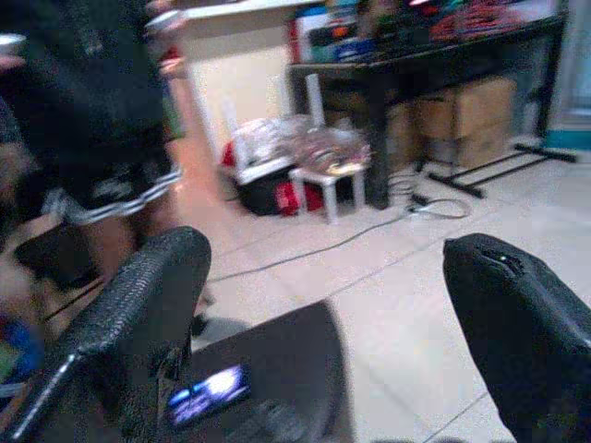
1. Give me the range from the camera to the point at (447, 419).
Approx. 87 cm.
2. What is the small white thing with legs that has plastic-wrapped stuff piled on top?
a white stool
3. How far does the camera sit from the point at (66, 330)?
Approx. 6 cm.
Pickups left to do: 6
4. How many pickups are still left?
6 pickups
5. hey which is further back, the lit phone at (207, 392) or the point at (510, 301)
The lit phone at (207, 392).
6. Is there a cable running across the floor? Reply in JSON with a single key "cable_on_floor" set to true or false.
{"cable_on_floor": true}
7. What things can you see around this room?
I can see a person in dark shorts, a dark seat with a lit-up device on it, white stools with bags on them, a cluttered black table, cardboard boxes and a cable on a tiled floor.
